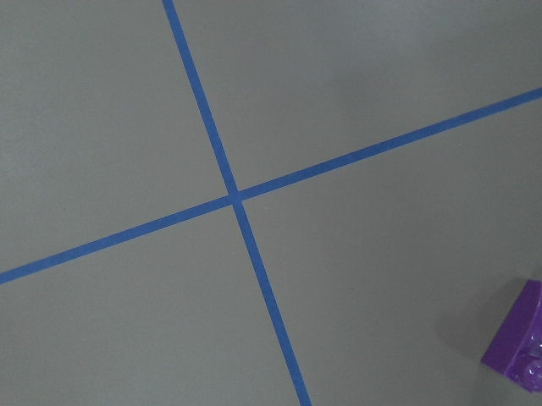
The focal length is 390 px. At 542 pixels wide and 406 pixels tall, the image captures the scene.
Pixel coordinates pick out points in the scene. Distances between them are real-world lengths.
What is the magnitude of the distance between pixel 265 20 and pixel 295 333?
0.311 m

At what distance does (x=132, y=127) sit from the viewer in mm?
387

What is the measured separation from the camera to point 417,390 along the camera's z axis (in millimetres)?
379

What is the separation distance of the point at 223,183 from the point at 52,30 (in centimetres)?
23.0

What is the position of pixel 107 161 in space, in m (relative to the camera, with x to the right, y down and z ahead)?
(-0.160, -0.042, 0.384)

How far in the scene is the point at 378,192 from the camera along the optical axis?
388mm

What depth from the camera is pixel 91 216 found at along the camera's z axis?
38.1 cm

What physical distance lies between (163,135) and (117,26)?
0.393 ft

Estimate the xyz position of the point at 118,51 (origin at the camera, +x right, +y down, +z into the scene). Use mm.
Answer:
(-152, -153, 391)

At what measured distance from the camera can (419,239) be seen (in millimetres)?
387

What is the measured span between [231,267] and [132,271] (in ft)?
0.312

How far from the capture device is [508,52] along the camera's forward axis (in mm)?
399

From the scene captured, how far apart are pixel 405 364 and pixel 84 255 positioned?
32.6cm

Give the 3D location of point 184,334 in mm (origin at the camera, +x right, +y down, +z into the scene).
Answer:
(-83, 124, 377)

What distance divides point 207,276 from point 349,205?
154 millimetres

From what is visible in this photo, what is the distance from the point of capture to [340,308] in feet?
1.251

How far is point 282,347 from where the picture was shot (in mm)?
378

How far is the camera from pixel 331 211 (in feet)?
1.268
